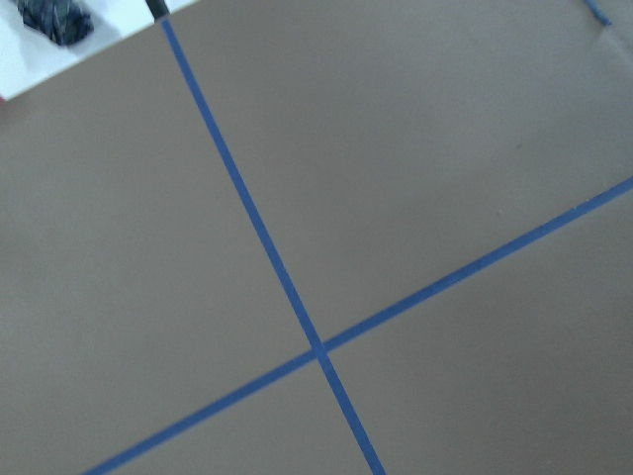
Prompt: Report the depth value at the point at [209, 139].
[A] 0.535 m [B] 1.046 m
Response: [A] 0.535 m

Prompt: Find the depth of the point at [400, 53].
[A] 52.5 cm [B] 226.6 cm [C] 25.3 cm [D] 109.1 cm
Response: [A] 52.5 cm

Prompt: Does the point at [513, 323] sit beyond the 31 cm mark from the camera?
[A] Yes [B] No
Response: [A] Yes

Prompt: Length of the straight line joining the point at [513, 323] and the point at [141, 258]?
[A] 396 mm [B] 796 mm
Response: [A] 396 mm

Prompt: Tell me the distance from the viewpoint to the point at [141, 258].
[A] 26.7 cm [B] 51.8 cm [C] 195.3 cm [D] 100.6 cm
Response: [B] 51.8 cm

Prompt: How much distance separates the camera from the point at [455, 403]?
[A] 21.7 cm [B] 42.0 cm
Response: [B] 42.0 cm

